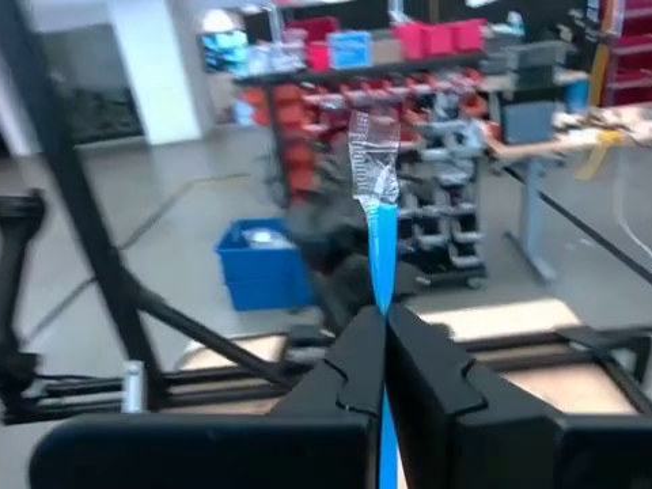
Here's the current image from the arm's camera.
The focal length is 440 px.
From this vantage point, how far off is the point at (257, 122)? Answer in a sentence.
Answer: The point at (257, 122) appears at a camera distance of 2.72 m.
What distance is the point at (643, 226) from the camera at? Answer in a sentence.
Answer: From the lens, the point at (643, 226) is about 2.75 m away.
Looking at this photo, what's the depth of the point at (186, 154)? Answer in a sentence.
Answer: Along the camera's viewing axis, the point at (186, 154) is 5.38 m out.
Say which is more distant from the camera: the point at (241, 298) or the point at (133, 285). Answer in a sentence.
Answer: Out of the point at (241, 298) and the point at (133, 285), the one further from the camera is the point at (241, 298).
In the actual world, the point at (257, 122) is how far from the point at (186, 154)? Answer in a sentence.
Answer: The real-world distance between the point at (257, 122) and the point at (186, 154) is approximately 2.96 m.
